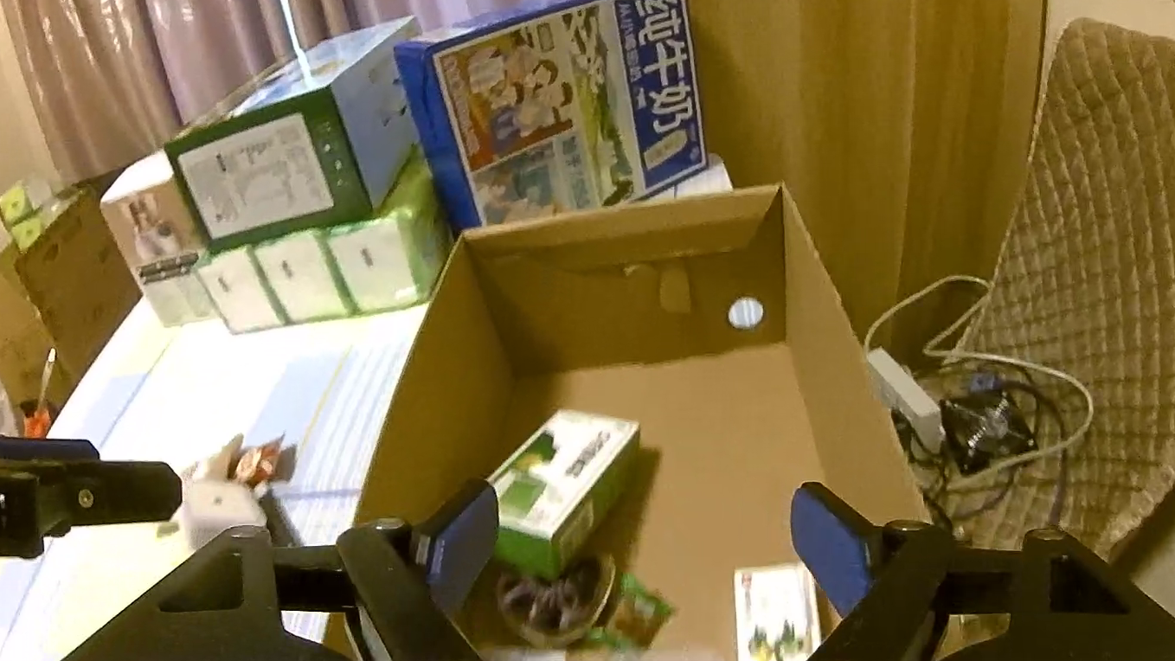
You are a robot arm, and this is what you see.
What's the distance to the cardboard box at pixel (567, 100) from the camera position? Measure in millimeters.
That's 560 mm.
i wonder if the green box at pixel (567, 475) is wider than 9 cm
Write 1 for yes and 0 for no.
0
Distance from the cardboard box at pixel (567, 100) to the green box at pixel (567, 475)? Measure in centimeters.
It comes to 36.3 cm.
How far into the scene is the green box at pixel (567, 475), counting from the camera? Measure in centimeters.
It's roughly 34.3 cm from the lens.
